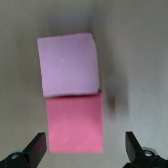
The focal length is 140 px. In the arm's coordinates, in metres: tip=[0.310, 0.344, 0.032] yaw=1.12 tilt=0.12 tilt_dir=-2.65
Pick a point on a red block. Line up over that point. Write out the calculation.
Red block: at (76, 122)
Where the gripper would land: (85, 133)
Offset right in the image ≈ -0.008 m
Offset up in the image ≈ 0.021 m
Image right, in the arm's axes = (cos(yaw), sin(yaw)) = (cos(1.12), sin(1.12)) = (0.436, 0.900)
Image up, in the arm's axes = (-sin(yaw), cos(yaw)) = (-0.900, 0.436)
Move = offset right × image right + offset up × image up = -0.008 × (0.436, 0.900) + 0.021 × (-0.900, 0.436) = (-0.022, 0.002) m
New position = tip + move = (0.310, 0.344) + (-0.022, 0.002) = (0.288, 0.346) m
Distance to move = √((-0.022)² + 0.002²) = 0.022 m
Lined up to begin with (within 0.02 m)? 0.022 ≥ 0.02, so no
